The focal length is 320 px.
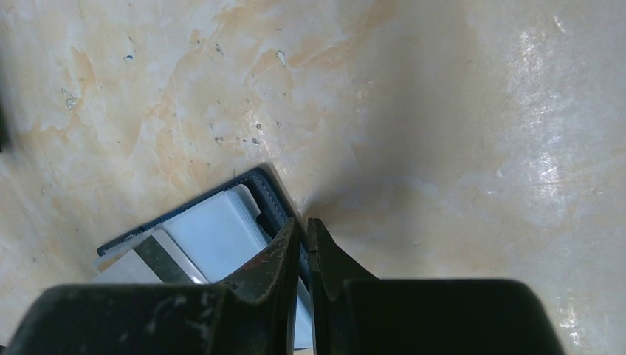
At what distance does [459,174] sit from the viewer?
0.121 m

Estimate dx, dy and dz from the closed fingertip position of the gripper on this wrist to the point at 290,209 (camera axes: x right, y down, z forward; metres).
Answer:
(-0.007, -0.006, 0.006)

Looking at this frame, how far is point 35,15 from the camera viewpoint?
0.169 m

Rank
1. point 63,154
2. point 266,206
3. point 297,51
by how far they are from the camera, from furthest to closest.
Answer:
point 63,154 > point 266,206 > point 297,51

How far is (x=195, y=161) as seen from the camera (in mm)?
166

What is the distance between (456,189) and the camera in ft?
0.406

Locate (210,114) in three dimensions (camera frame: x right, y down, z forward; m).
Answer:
(-0.049, -0.031, 0.152)

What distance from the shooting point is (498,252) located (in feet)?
0.415

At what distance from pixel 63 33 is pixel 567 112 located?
9.11 inches

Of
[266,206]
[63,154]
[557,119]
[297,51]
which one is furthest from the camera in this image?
[63,154]

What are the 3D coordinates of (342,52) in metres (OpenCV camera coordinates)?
(0.011, -0.048, 0.121)

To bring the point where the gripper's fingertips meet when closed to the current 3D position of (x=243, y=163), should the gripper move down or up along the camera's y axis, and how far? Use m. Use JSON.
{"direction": "up", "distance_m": 0.028}

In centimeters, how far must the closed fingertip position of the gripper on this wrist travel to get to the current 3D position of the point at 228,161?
4.9

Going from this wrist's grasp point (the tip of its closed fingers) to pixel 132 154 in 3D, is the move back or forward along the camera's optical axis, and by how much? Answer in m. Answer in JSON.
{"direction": "forward", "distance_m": 0.032}

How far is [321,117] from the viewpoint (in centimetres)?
13.3

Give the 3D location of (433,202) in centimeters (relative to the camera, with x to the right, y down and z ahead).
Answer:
(4.9, 0.9, 12.9)

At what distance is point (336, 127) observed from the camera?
0.132 meters

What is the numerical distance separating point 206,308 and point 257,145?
0.387 feet

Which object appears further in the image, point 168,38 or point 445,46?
point 168,38

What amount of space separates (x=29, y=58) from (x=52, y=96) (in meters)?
0.023

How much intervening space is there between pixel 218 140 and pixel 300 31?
0.213 ft

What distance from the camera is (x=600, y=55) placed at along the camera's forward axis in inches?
3.73

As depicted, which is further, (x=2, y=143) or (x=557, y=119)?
(x=2, y=143)

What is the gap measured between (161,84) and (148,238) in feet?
0.304

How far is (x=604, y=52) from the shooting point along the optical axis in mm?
94

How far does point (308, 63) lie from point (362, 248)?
85mm
